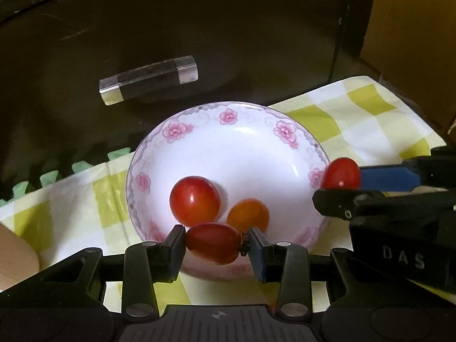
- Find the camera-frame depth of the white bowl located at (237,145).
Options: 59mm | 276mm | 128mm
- 276mm
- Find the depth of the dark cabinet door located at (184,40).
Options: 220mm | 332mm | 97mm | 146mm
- 220mm
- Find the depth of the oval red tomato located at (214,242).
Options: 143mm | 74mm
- 143mm
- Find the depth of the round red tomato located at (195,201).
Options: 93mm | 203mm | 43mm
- 203mm
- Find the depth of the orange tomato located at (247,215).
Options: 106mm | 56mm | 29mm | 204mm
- 204mm
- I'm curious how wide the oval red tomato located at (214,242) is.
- 23mm
